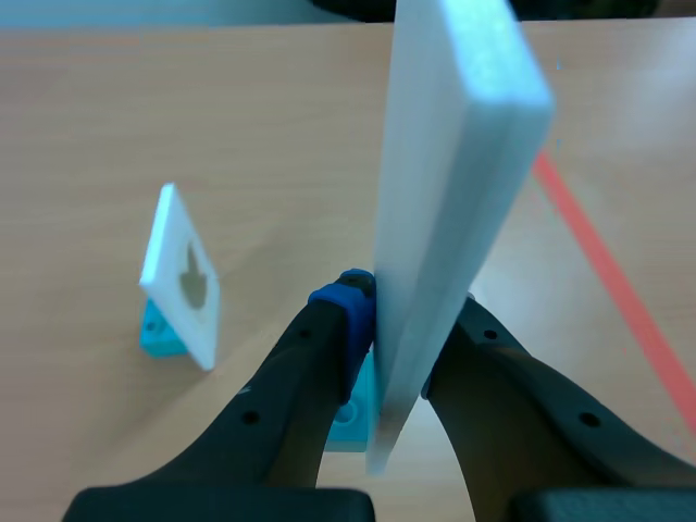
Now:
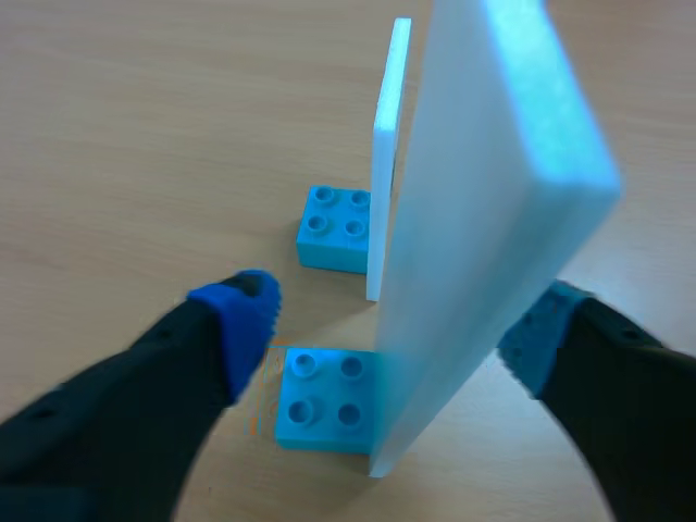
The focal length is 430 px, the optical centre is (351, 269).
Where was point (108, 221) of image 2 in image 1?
out of view
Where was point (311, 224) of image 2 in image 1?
[148, 328]
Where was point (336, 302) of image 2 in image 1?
[180, 379]
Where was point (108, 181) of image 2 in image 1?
out of view
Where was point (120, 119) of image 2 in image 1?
out of view
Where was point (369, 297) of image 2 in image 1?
[204, 369]
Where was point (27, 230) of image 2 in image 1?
out of view
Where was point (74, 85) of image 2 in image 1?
out of view
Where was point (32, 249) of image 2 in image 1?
out of view
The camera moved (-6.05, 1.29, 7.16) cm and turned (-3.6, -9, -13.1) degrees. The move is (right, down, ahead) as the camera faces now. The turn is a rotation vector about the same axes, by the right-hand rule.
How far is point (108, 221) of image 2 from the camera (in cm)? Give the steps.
Match in image 1: out of view, so can't triangulate
Depth by eye ≈ 19.9 cm
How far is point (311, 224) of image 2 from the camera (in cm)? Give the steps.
Match in image 1: (148, 328)
Lens distortion: small
With the camera's turn undone = (148, 328) rotated by (3.6, 9, 13.1) degrees = (221, 261)
Parallax in x = 221 - 311 = -90 px
Pixels from centre = 221 - 351 = -130 px
Depth = (focal length * move right - pixels from centre * move ahead) / parallax = (430 * (-6.05) - (-130) * 7.16) / (-90) = (-2601.5 - (-930.8)) / (-90) = -1670.7 / (-90) = 18.6 cm
